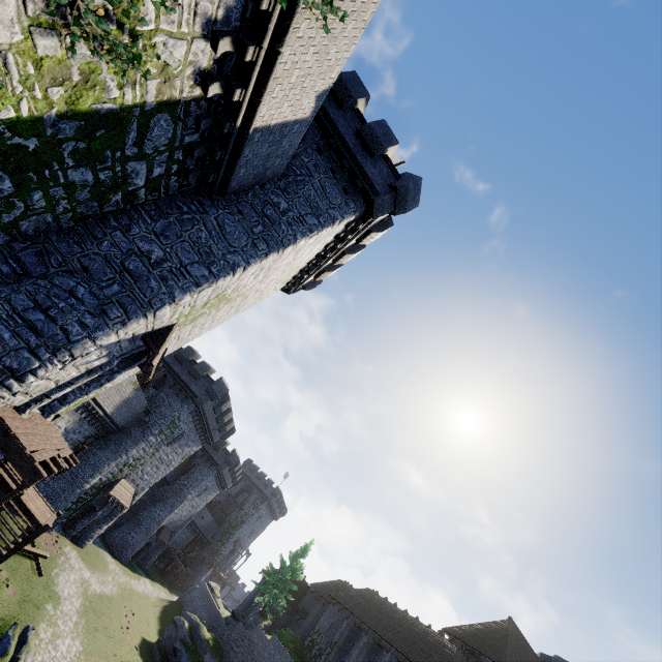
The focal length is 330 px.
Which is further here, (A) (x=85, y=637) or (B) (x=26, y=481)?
(A) (x=85, y=637)

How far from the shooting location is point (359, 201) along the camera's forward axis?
1455cm

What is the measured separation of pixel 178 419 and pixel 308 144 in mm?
27429

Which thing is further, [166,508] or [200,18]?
[166,508]

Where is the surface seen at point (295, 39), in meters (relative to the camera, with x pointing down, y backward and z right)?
(-6.13, -6.97, -0.75)

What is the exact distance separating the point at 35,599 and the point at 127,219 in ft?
76.6

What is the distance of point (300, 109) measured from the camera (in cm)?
938

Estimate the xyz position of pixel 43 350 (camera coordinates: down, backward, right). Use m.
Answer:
(0.45, -7.71, -6.69)

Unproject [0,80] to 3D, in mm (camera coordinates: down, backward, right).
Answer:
(-3469, -4578, -4571)

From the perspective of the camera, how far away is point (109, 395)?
22.2 meters

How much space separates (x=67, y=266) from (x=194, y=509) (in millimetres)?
52222

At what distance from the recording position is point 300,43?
23.5 feet

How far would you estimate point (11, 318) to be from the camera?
293 inches

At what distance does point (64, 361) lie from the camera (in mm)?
8227

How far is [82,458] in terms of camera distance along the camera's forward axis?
26.6 meters

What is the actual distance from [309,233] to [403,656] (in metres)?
32.5

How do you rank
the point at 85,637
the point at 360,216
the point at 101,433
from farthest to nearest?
the point at 101,433 → the point at 85,637 → the point at 360,216

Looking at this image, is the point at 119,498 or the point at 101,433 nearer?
the point at 101,433

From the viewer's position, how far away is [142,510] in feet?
139

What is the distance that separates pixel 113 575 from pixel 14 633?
2491 centimetres

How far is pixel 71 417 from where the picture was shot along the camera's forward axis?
22.0 meters

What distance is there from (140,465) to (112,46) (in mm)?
34460

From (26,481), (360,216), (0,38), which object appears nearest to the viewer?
(0,38)
